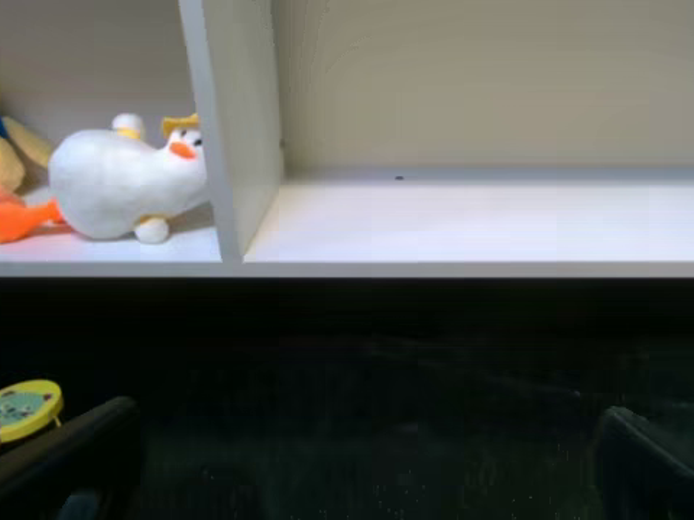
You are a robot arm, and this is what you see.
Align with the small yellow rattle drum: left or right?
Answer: Left.
